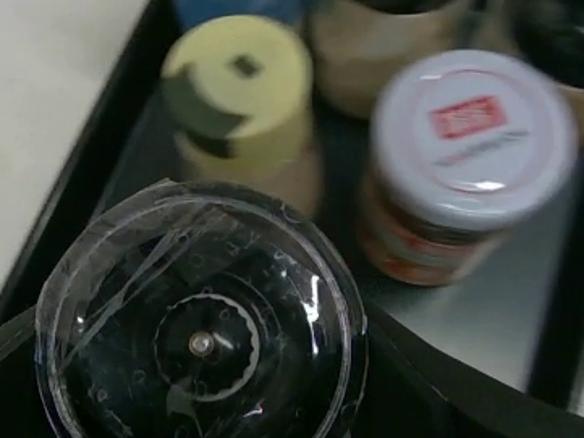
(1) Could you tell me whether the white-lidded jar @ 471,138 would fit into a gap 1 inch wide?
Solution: no
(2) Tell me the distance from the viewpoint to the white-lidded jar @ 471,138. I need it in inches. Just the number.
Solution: 8.0
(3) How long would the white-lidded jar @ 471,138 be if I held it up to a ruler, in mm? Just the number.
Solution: 96
